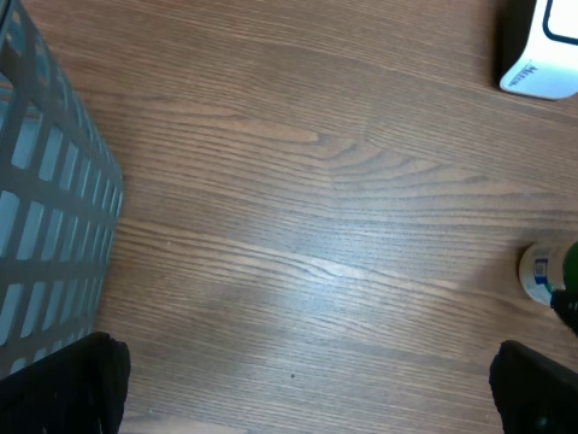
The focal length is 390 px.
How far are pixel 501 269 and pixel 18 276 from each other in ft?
1.319

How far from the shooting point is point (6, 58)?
0.442ft

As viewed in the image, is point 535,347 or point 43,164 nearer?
point 43,164

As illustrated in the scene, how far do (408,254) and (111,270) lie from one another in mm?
280

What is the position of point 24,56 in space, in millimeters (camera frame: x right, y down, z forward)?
(-96, -59, 146)

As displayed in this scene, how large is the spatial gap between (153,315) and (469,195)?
33.1 centimetres

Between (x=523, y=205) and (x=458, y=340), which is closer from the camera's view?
(x=458, y=340)

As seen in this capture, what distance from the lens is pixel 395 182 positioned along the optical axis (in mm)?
394

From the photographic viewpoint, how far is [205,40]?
396mm

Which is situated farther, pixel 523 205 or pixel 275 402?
pixel 523 205

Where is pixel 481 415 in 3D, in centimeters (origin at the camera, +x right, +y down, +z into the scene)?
(18.7, 19.3, 36.9)

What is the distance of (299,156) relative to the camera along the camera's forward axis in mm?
388

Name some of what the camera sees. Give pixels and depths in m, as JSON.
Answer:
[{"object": "grey basket", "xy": [1, 241], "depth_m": 0.152}]

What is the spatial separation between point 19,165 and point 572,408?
0.188 metres

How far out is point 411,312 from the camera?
1.235ft

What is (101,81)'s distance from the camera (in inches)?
14.94

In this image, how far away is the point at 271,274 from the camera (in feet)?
1.211

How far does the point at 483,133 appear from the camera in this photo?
16.21 inches
